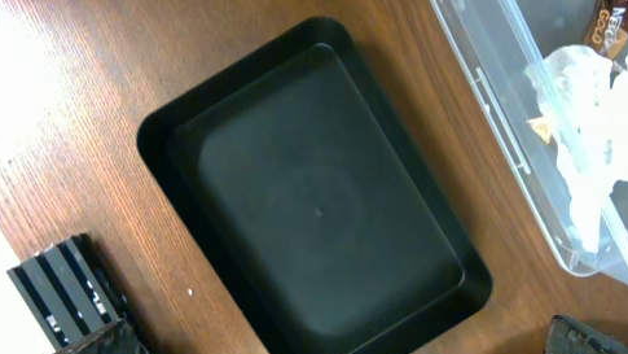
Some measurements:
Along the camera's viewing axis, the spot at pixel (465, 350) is 37.1cm out.
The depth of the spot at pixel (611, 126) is 32.4cm.
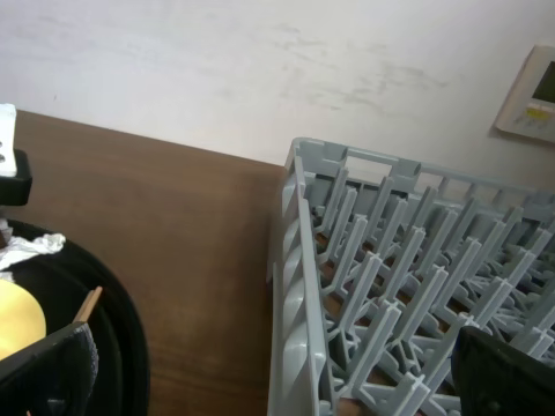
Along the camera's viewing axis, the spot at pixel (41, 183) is 43.1cm out.
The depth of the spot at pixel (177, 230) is 41.3cm.
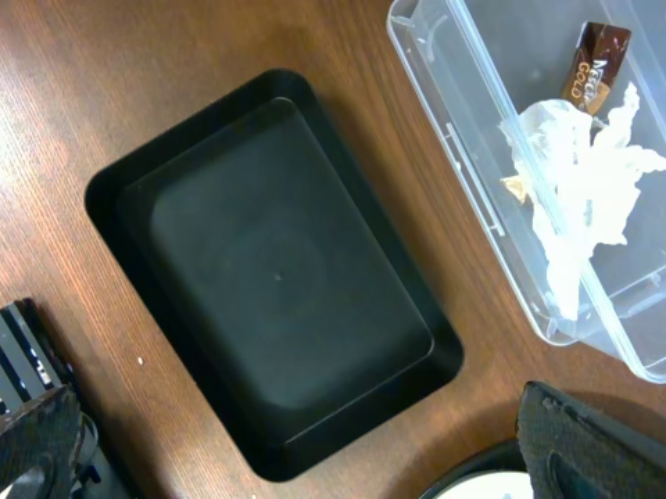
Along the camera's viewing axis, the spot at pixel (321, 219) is 37.0cm out.
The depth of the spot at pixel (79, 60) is 34.3cm.
